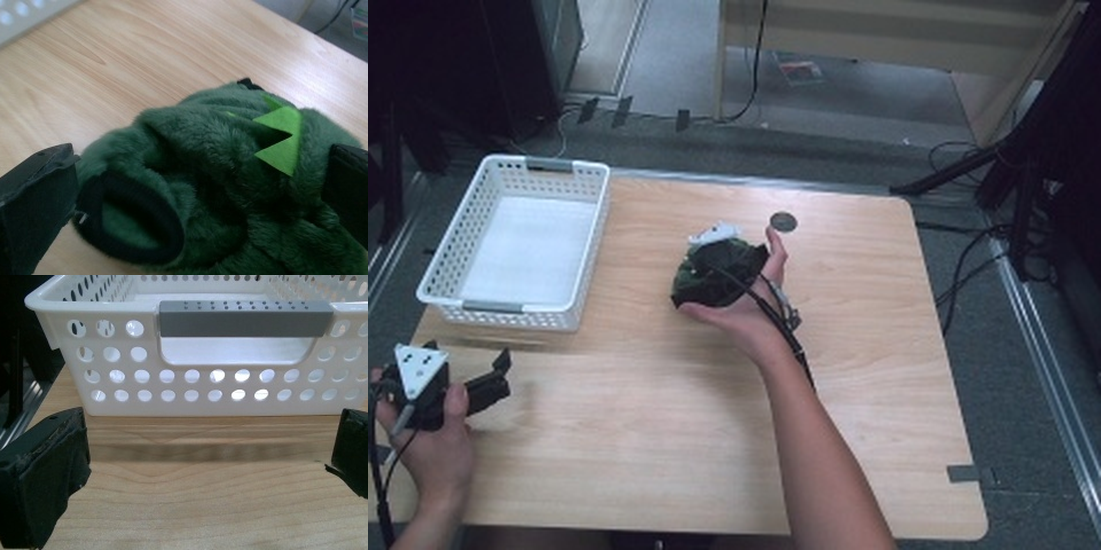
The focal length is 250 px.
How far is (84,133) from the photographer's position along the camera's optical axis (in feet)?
0.57

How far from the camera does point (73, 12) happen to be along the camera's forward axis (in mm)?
229

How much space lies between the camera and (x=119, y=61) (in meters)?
0.21

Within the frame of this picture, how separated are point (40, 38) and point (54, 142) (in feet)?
0.34

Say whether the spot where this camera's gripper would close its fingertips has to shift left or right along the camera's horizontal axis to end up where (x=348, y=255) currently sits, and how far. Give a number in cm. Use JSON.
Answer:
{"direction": "right", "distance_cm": 4.8}

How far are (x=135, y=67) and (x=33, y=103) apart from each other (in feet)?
0.27

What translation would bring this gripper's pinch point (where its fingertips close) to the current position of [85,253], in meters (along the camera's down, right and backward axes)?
(0.060, -0.062, -0.027)

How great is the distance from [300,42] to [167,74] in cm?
15.5

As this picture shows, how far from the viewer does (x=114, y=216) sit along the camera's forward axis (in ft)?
0.31

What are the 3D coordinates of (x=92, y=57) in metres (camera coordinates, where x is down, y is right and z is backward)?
(-0.067, -0.077, -0.208)

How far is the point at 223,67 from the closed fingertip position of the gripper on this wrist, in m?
0.14

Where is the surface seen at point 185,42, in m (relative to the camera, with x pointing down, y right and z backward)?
(-0.090, 0.001, -0.236)

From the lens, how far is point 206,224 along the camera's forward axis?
0.10 metres

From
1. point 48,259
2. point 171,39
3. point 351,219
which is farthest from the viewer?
point 171,39

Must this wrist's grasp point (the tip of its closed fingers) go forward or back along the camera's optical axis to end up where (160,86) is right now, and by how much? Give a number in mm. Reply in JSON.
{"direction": "forward", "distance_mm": 93}

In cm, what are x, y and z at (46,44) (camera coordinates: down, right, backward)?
(-7.9, -11.5, -20.6)

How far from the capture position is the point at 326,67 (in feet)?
0.83

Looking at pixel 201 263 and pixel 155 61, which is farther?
pixel 155 61

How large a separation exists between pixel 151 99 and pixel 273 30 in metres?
0.17

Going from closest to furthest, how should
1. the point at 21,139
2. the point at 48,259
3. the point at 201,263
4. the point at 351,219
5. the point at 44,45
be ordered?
1. the point at 351,219
2. the point at 201,263
3. the point at 48,259
4. the point at 21,139
5. the point at 44,45

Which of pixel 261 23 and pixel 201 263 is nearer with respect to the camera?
pixel 201 263

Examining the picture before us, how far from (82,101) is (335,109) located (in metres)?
0.22

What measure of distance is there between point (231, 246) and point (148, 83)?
0.15m

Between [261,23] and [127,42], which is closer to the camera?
[127,42]

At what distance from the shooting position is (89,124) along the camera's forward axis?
0.584ft

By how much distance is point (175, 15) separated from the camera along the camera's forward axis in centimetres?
25.2

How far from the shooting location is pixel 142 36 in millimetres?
230
